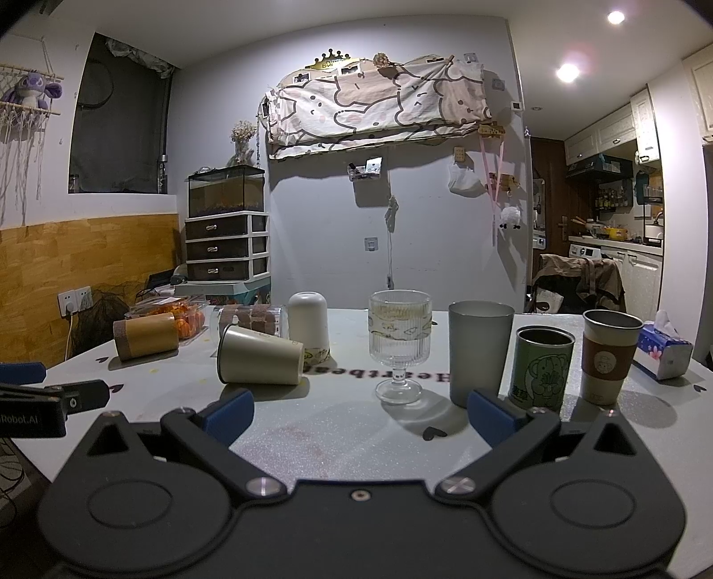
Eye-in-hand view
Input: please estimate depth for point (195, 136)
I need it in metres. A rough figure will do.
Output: 1.37m.
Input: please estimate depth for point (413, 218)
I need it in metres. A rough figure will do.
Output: 1.29m.
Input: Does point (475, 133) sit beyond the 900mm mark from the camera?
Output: Yes.
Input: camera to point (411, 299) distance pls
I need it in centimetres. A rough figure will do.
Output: 38cm.
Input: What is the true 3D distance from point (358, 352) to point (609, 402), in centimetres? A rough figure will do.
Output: 38cm.
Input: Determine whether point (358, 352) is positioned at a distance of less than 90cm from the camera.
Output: Yes.
